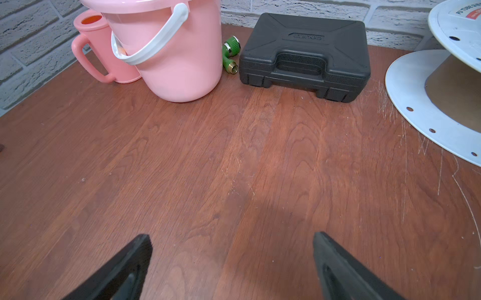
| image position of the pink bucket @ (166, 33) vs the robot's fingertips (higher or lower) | Higher. |
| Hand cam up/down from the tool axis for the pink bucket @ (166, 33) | Up. |
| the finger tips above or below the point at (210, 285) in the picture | Above. |
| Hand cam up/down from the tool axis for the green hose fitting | Up. |
